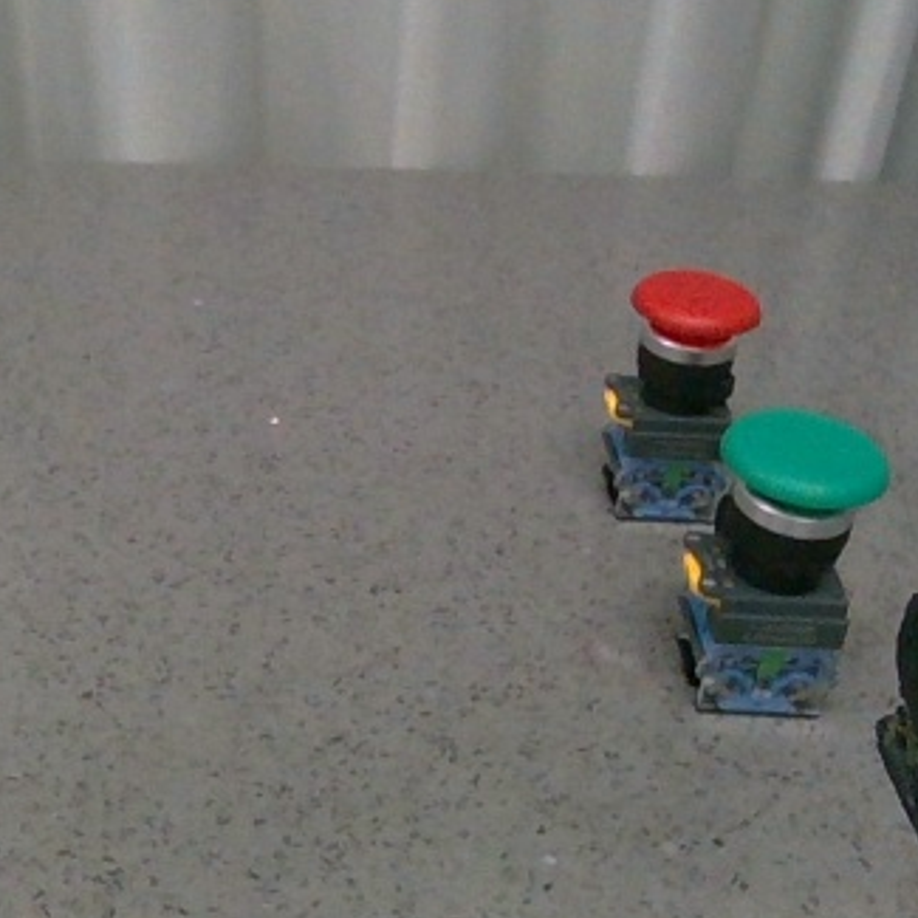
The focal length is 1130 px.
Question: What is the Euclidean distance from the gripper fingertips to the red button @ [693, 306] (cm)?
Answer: 26.5 cm

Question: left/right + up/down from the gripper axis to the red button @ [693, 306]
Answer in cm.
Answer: 10.8 cm to the right, then 8.2 cm down

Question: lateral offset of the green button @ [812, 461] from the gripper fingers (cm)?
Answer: 10.7 cm to the right

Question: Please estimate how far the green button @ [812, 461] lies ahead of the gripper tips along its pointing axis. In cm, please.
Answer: 13.5 cm

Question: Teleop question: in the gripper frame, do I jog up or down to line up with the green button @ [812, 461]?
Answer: down

